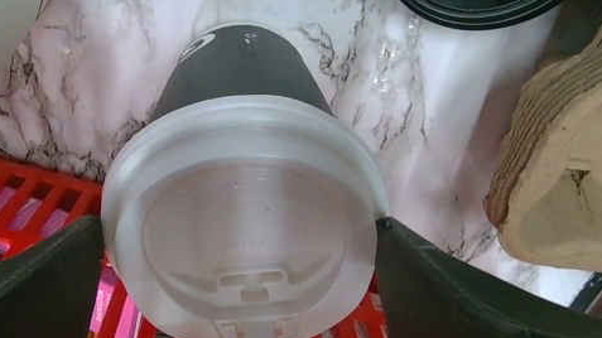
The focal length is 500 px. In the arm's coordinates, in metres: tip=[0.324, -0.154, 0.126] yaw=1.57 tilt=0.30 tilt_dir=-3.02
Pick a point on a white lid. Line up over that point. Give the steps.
White lid: pixel (245, 203)
Where the gripper would land: (239, 228)
Error right in the image ≈ 0.003 m
Error up in the image ≈ 0.017 m
Image right, in the arm's axes = (cos(yaw), sin(yaw)) = (cos(1.57), sin(1.57)) = (0.001, 1.000)
Image up, in the arm's axes = (-sin(yaw), cos(yaw)) = (-1.000, 0.001)
Move = error right × image right + error up × image up = 0.003 × (0.001, 1.000) + 0.017 × (-1.000, 0.001) = (-0.017, 0.003) m
New position = tip + move = (0.324, -0.154) + (-0.017, 0.003) = (0.307, -0.151) m
Length of the move = √((-0.017)² + 0.003²) = 0.017 m
Already lined up (within 0.02 m)? 0.017 < 0.02, so yes
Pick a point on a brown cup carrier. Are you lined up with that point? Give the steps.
Brown cup carrier: pixel (573, 201)
Where the gripper would land: (239, 228)
Error right in the image ≈ 0.155 m
Error up in the image ≈ -0.048 m, ignoring height (the point only appears above the landing spot because of the viewpoint)
Image right, in the arm's axes = (cos(yaw), sin(yaw)) = (cos(1.57), sin(1.57)) = (0.001, 1.000)
Image up, in the arm's axes = (-sin(yaw), cos(yaw)) = (-1.000, 0.001)
Move = error right × image right + error up × image up = 0.155 × (0.001, 1.000) + (-0.048) × (-1.000, 0.001) = (0.048, 0.155) m
New position = tip + move = (0.324, -0.154) + (0.048, 0.155) = (0.372, 0.001) m
Length of the move = √(0.048² + 0.155²) = 0.162 m
Lined up (within 0.02 m)? 0.162 ≥ 0.02, so no
